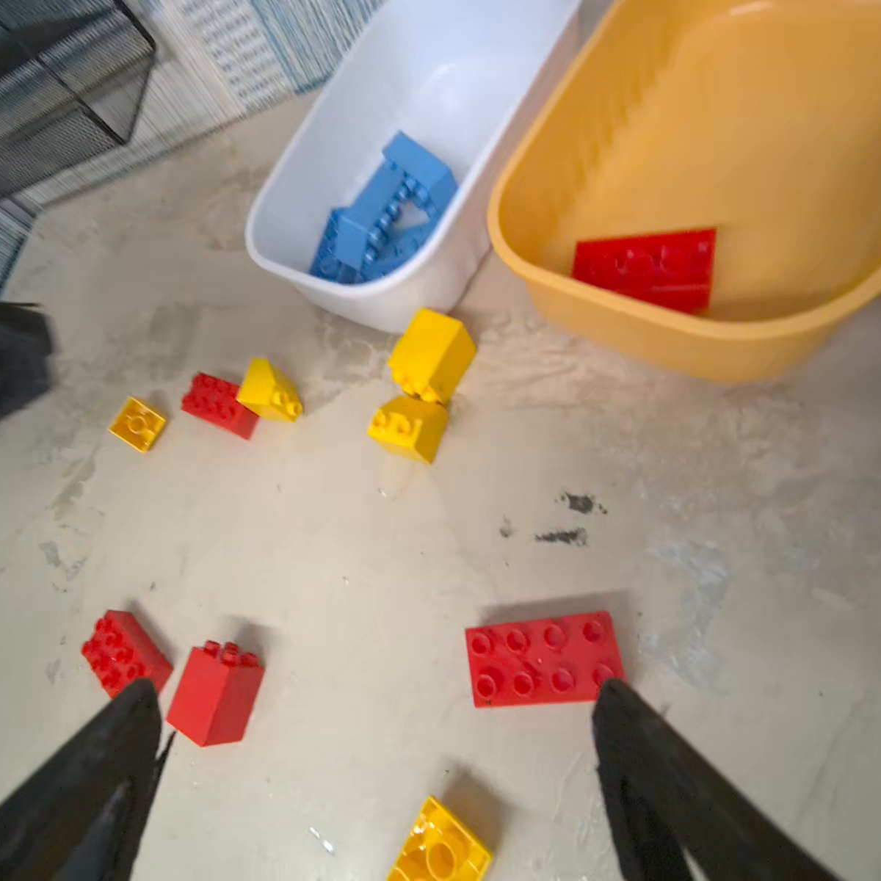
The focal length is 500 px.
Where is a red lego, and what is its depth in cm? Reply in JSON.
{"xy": [534, 662], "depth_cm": 21.4}
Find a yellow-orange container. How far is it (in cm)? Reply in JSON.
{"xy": [793, 123], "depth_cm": 26.0}
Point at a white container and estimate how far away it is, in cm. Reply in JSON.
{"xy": [451, 71], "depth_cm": 39.5}
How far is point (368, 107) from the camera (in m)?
0.39
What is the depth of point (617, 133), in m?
0.30
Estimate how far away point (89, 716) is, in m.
0.34
